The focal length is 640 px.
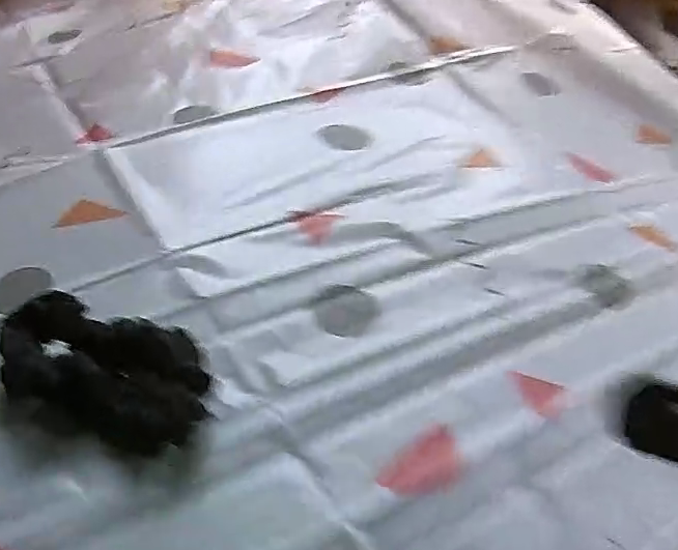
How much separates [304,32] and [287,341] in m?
0.302

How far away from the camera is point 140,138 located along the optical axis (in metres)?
0.364

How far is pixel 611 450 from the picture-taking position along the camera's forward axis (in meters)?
0.242

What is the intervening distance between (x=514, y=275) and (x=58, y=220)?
0.746 feet

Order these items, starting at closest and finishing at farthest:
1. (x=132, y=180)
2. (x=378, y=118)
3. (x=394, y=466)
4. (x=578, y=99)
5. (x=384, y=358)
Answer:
(x=394, y=466) → (x=384, y=358) → (x=132, y=180) → (x=378, y=118) → (x=578, y=99)

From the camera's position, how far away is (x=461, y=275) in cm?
30.2

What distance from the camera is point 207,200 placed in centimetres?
32.2

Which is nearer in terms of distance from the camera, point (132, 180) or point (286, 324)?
point (286, 324)

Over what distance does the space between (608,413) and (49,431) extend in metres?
0.228

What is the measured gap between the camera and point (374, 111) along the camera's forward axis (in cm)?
40.4

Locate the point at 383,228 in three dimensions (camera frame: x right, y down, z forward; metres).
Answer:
(0.022, -0.024, 0.319)

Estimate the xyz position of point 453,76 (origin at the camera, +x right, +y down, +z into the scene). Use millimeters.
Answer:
(80, -149, 445)

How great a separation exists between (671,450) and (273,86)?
353 millimetres

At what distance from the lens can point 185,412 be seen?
21.2 cm

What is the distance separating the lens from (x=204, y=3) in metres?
0.501

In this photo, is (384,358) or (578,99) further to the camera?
(578,99)

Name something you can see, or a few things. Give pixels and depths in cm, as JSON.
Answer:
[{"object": "patterned tablecloth", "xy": [392, 277], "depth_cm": 29.5}, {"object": "black scrunchie", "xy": [107, 370], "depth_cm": 21.8}]

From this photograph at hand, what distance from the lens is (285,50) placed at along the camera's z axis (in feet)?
1.486
